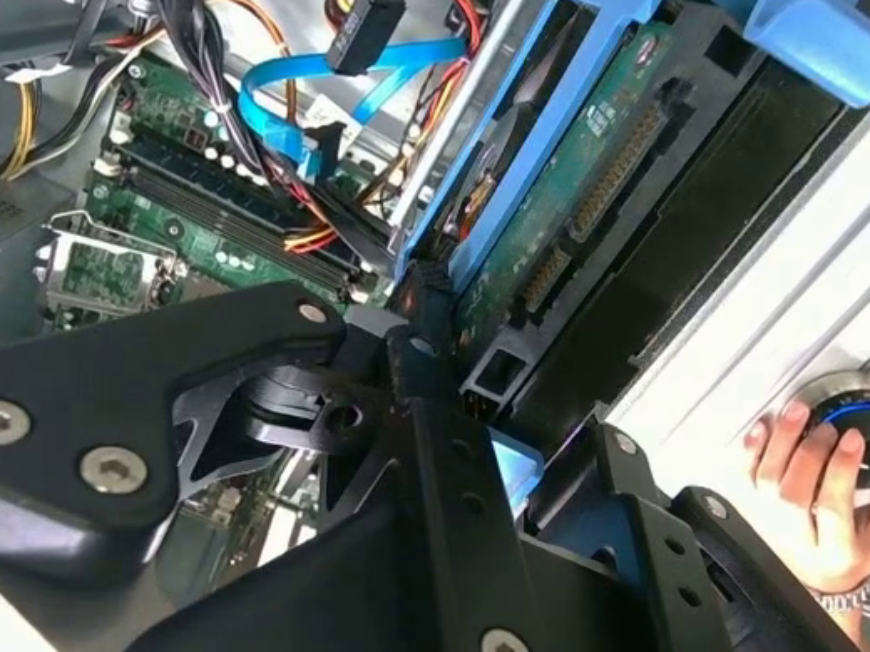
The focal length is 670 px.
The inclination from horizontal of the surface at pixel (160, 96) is 3 deg.
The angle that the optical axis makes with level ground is 63 deg.
